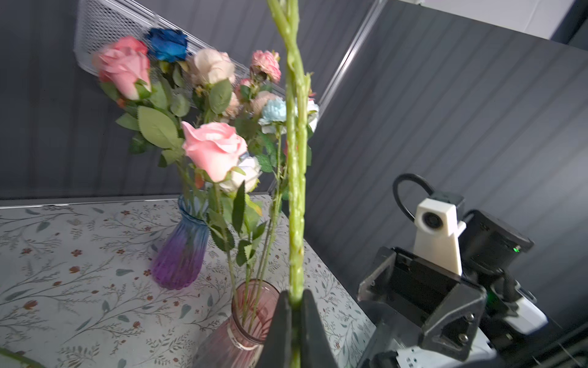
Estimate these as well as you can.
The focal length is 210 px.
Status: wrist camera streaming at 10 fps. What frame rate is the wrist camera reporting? The wrist camera is reporting 10 fps.
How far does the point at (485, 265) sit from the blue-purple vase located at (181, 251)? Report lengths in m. 0.524
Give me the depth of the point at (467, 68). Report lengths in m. 0.643
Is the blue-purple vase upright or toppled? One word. Upright
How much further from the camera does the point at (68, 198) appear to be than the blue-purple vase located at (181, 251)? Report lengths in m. 0.078
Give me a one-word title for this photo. Flowers
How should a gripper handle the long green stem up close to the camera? Grip it gently so it doesn't get crushed or bent.
